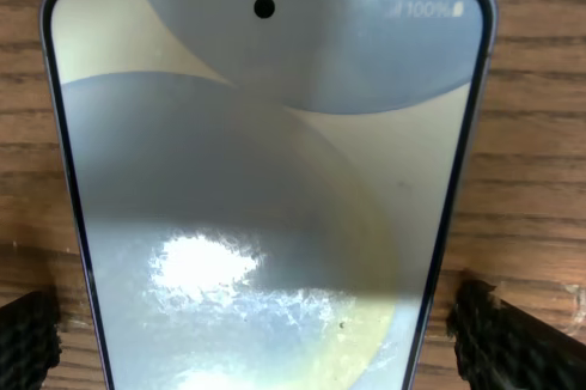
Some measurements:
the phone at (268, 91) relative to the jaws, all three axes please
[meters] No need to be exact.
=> right: 0.01, up: 0.05, back: 0.00
